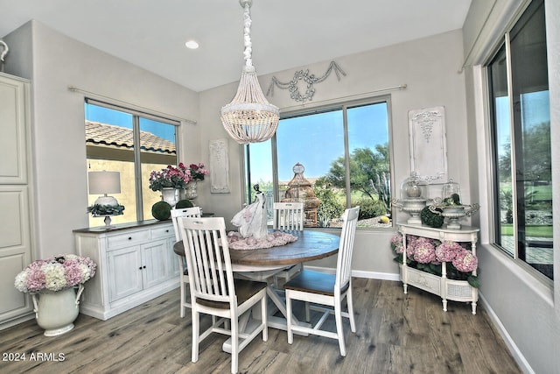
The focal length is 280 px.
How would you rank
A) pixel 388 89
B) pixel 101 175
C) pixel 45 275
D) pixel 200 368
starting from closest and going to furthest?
pixel 200 368 < pixel 45 275 < pixel 101 175 < pixel 388 89

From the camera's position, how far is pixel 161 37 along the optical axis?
3.17 metres

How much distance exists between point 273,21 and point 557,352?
332 cm

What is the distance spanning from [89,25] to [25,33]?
24.5 inches

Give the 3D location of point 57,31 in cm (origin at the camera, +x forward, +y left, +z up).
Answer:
(295, 234, 163)

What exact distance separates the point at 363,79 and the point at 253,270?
2.91m

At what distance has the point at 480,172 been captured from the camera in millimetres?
2727

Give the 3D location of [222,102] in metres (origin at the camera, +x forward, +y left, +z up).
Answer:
(4.68, 0.96, 1.40)

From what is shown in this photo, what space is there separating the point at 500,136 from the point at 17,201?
14.7 feet

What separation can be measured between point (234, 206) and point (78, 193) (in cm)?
214

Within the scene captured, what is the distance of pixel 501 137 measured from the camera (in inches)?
94.4

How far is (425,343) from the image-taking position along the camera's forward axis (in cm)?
214

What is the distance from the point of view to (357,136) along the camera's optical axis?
3.84 m

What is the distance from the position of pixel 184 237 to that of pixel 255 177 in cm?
268

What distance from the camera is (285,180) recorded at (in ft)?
14.2

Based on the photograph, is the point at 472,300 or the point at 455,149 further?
the point at 455,149

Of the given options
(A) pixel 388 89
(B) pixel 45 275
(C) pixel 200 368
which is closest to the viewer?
(C) pixel 200 368

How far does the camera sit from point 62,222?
2936mm

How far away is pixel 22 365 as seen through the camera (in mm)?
2053

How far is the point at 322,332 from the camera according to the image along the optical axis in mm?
2064

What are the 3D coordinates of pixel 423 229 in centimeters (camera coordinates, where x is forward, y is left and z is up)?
(293, -150, -44)

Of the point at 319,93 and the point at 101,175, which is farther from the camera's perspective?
the point at 319,93

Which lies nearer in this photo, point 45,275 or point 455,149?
point 45,275
